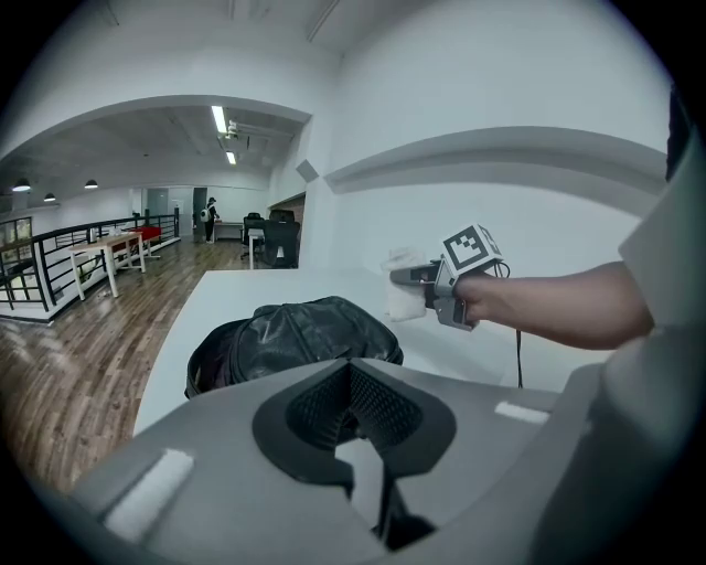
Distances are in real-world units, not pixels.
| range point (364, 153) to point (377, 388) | 119.4 centimeters |
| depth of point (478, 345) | 44.6 centimeters |
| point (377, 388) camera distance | 7.9 centimeters |
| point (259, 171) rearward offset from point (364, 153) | 350.5 centimeters |
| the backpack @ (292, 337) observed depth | 29.4 centimeters |
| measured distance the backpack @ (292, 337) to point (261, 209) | 585.9 centimeters |
